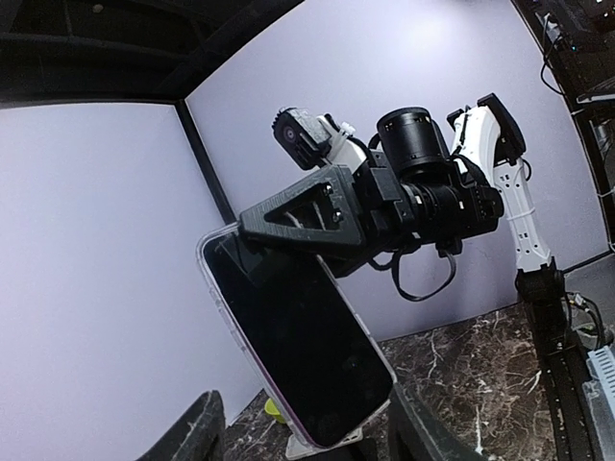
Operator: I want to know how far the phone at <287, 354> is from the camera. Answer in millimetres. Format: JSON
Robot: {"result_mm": 185}
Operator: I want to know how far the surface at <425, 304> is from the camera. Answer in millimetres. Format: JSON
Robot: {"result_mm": 819}
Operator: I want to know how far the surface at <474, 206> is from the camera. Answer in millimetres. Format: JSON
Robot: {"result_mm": 277}
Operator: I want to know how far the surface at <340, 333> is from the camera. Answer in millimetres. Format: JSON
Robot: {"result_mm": 204}
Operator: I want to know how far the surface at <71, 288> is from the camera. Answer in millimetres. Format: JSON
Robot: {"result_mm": 578}
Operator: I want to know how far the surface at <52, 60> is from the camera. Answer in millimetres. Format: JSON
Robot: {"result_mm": 1633}
